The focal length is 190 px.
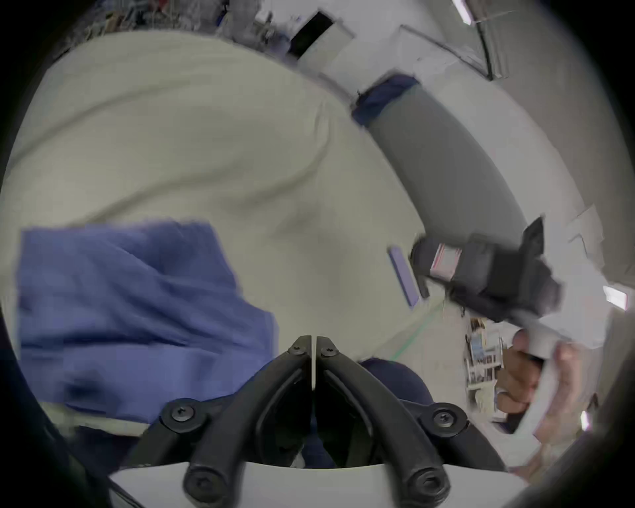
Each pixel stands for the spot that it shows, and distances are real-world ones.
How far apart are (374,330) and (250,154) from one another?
1.204 feet

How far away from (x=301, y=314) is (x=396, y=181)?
852mm

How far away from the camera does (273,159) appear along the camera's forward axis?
0.306m

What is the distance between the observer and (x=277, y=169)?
0.302m

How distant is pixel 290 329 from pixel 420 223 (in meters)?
0.816

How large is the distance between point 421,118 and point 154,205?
4.005 feet

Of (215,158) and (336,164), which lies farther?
(336,164)

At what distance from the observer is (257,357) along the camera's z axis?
166mm

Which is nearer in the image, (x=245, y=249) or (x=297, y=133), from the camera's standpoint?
(x=245, y=249)

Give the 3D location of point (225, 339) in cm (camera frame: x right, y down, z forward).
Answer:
(-8.9, 8.1, 15.5)

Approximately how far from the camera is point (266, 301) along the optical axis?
201 mm

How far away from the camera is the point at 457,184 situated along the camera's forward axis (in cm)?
71.1

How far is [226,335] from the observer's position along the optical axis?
157 millimetres

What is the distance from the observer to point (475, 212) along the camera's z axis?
665 millimetres

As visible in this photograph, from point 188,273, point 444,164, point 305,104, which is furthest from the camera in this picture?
point 444,164

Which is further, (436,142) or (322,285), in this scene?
(436,142)

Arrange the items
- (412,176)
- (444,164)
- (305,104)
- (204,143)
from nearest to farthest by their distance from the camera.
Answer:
1. (204,143)
2. (305,104)
3. (444,164)
4. (412,176)

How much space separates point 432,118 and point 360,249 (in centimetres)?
99.0

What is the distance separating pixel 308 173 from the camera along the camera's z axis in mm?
356

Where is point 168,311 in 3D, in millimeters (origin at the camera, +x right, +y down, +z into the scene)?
(-131, 50, 127)

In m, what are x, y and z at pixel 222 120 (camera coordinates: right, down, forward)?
(-0.176, -0.250, 0.263)

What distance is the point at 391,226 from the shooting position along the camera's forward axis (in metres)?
0.522

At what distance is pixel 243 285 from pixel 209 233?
2.69 inches
